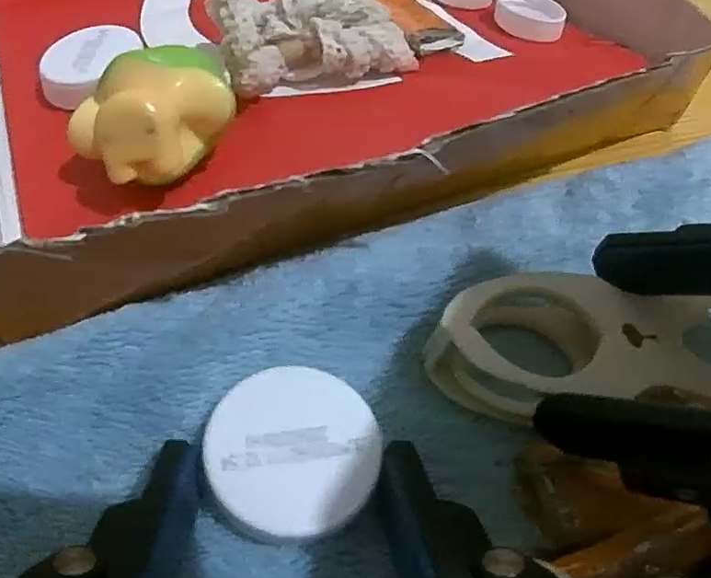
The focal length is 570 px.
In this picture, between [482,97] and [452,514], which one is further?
[482,97]

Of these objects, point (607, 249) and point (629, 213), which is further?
point (629, 213)

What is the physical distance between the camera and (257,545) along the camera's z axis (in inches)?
4.41

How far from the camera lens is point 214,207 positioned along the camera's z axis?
108mm

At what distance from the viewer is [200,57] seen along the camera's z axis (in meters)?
0.141

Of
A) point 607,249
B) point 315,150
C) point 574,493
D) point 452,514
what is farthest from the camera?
point 315,150

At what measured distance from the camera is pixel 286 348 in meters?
0.133

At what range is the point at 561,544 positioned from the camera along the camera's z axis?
0.371 ft

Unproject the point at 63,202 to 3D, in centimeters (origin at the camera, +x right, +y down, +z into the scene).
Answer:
(-8.5, -2.6, 14.8)

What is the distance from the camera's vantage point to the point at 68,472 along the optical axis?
4.43 inches

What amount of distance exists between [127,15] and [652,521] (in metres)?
0.252

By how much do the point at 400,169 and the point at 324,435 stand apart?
0.060 m

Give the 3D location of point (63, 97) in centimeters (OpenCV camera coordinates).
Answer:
(-9.8, -6.7, 16.5)

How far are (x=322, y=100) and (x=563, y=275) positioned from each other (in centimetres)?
9.5

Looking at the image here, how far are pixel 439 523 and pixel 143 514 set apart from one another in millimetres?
52

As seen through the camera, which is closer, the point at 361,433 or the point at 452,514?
the point at 452,514

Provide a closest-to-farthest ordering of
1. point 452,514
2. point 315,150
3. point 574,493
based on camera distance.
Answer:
point 452,514 < point 574,493 < point 315,150

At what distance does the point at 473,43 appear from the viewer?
21.3 cm

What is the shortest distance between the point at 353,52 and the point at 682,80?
0.125 meters

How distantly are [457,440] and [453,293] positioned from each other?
39 millimetres

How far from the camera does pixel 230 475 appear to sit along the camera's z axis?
0.108 meters

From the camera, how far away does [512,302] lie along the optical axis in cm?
14.0

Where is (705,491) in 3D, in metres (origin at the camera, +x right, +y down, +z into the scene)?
(0.064, 0.035, 0.083)
